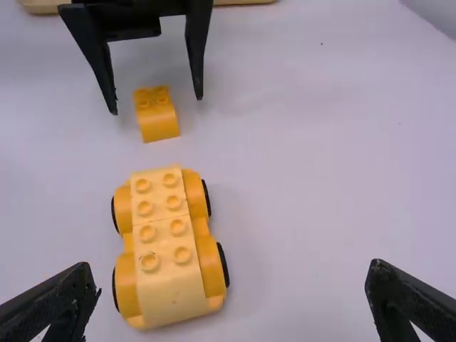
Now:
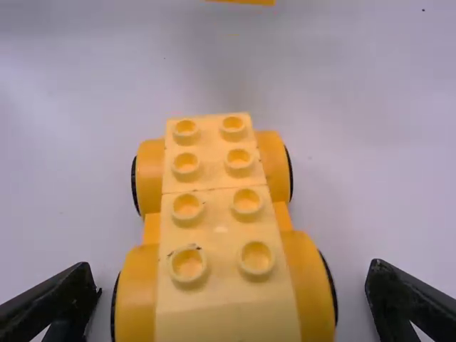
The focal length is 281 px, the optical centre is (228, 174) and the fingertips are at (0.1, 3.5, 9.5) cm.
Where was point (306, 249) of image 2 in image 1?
[211, 246]
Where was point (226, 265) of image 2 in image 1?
[168, 260]
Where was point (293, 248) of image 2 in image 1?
[205, 246]
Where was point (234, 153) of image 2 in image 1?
[170, 198]
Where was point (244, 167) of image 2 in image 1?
[176, 206]
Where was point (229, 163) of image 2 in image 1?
[168, 204]
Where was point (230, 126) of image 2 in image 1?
[167, 180]
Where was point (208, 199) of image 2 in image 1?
[157, 226]
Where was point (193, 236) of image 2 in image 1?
[151, 247]
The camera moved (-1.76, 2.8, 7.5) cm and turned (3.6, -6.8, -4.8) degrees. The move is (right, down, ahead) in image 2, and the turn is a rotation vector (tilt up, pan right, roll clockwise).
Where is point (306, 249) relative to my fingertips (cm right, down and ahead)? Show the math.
Match in image 1: (211, 246)
Lens distortion: small
With the camera's turn undone = (211, 246) rotated by (-3.6, 6.8, 4.8) degrees = (238, 265)
Disparity in x = 238 - 306 = -68 px
Pixels from centre = 238 - 228 = 10 px
Depth = (focal length * move right - pixels from centre * move ahead) / disparity = (281 * (-1.76) - 10 * 7.5) / (-68) = (-494.56 - 75) / (-68) = -569.56 / (-68) = 8.4 cm
Right of the camera = (x - centre x) * depth / focal length = (306 - 228) * 8.4 / 281 = 2.3 cm
Down from the camera = (y - centre y) * depth / focal length = (249 - 174) * 8.4 / 281 = 2.2 cm
From the fingertips = (right, down, depth) - fingertips = (2.3, 2.2, 8.4) - (0.1, 3.5, 9.5) = (2.2, -1.3, -1.1) cm
Would the fingertips close on that exact spot? maybe
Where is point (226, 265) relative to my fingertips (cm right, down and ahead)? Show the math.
Match in image 1: (168, 260)
Lens distortion: small
With the camera's turn undone = (168, 260) rotated by (-3.6, 6.8, 4.8) degrees = (194, 274)
Disparity in x = 194 - 226 = -32 px
Pixels from centre = 194 - 228 = -34 px
Depth = (focal length * move right - pixels from centre * move ahead) / disparity = (281 * (-1.76) - (-34) * 7.5) / (-32) = (-494.56 - (-255)) / (-32) = -239.56 / (-32) = 7.5 cm
Right of the camera = (x - centre x) * depth / focal length = (226 - 228) * 7.5 / 281 = -0.1 cm
Down from the camera = (y - centre y) * depth / focal length = (265 - 174) * 7.5 / 281 = 2.4 cm
From the fingertips = (right, down, depth) - fingertips = (-0.1, 2.4, 7.5) - (0.1, 3.5, 9.5) = (-0.2, -1.1, -2.0) cm
Would the fingertips close on that exact spot? maybe
